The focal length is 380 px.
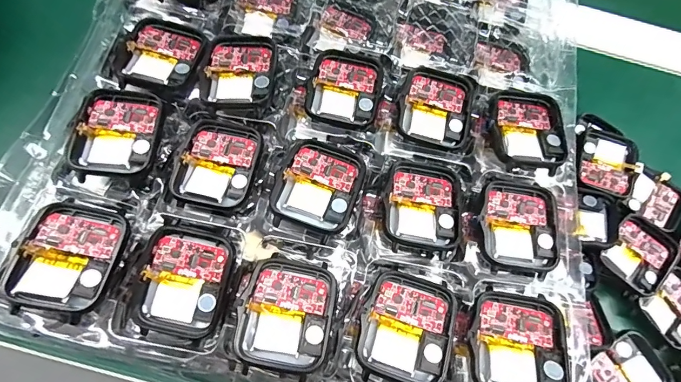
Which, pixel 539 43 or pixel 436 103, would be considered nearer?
pixel 436 103

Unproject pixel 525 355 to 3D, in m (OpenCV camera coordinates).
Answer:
(0.078, 0.070, 0.161)

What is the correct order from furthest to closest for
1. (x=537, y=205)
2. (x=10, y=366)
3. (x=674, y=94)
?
(x=10, y=366), (x=674, y=94), (x=537, y=205)

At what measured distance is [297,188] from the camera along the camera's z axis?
17.9 cm

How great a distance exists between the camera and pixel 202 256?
6.50 inches

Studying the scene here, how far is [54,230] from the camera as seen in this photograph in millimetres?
161

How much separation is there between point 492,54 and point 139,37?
0.20m

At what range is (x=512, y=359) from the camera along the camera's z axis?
0.528 feet

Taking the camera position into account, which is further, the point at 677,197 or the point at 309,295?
the point at 677,197

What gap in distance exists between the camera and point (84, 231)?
0.539 ft

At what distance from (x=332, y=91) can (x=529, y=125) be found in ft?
0.35

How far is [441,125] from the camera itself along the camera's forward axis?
204 millimetres

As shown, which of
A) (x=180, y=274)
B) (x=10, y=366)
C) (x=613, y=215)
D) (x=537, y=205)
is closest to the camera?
(x=180, y=274)

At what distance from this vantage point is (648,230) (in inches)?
9.12

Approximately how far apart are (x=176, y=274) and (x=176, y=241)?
0.01 meters

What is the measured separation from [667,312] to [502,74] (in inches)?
6.76

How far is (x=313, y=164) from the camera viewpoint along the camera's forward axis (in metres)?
0.18

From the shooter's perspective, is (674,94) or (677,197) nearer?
(677,197)

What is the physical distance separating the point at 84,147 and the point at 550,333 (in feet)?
0.74

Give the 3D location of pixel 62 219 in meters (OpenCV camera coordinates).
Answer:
(-0.119, 0.012, 0.164)

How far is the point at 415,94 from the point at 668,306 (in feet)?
0.65

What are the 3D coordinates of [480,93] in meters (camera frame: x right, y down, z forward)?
(0.078, -0.054, 0.212)

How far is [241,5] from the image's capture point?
22.9 centimetres
